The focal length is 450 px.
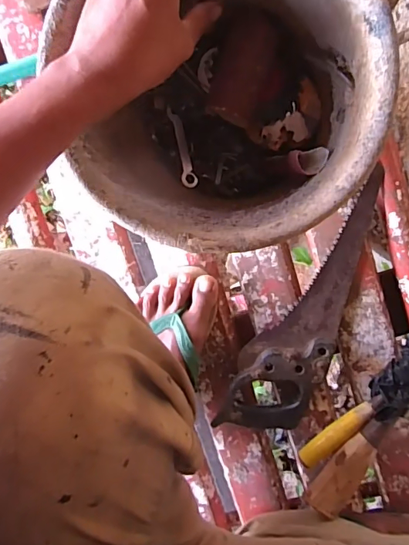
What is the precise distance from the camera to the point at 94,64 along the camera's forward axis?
320mm

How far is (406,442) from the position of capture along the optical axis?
589 millimetres

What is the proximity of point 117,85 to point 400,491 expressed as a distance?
614mm

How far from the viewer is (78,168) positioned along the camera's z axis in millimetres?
382

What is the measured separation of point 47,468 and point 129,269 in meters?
0.438

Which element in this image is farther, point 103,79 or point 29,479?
point 103,79

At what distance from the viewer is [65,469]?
7.10 inches

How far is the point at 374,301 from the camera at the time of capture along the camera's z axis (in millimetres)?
560

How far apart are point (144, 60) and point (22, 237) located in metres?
0.342

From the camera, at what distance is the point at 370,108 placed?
0.346 m

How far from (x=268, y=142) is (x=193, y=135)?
0.303 feet

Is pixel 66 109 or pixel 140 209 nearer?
pixel 66 109

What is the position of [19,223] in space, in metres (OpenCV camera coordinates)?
(-0.234, -0.065, 0.594)

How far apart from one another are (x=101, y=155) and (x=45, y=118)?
0.103 meters

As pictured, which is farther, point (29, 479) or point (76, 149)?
point (76, 149)

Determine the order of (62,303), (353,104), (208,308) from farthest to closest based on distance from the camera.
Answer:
1. (208,308)
2. (353,104)
3. (62,303)

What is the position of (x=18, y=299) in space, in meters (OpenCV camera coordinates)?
(-0.073, 0.010, 0.185)

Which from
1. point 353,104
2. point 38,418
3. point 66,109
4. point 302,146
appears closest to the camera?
point 38,418

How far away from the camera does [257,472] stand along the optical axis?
0.627 meters

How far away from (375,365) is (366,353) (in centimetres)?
1.9

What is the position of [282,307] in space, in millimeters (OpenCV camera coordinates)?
(103, 44, 576)

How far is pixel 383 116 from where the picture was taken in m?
0.334

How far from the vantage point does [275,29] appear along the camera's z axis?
45.3 cm
